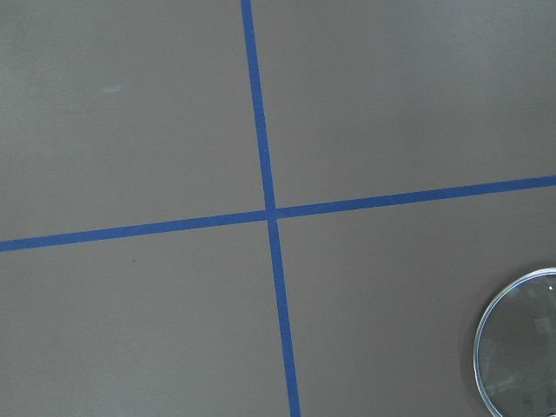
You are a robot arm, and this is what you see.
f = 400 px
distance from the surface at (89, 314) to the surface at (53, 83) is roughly 23.4cm
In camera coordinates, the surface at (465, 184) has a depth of 40.4cm.
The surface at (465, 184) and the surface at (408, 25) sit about 17.1cm from each other.
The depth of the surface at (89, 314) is 39.8cm.
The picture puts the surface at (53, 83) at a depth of 40.7cm.
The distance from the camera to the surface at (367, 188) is 40.3cm.
